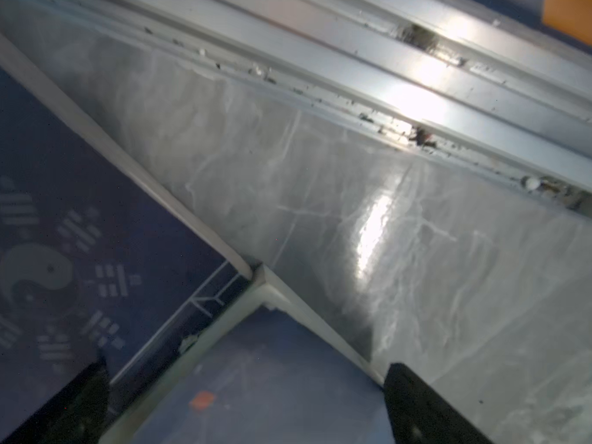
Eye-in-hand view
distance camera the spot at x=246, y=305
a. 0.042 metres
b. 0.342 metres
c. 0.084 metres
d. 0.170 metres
c
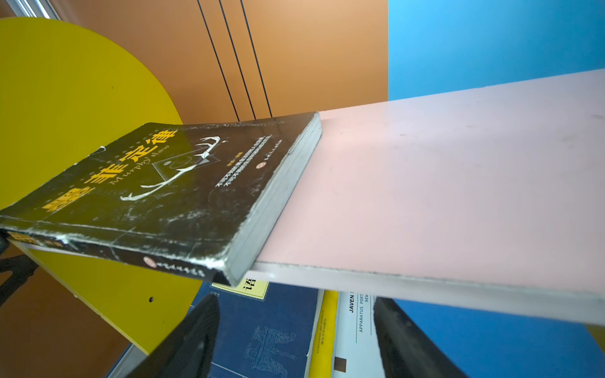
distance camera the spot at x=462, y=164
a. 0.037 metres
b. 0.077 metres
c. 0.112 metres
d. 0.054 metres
c
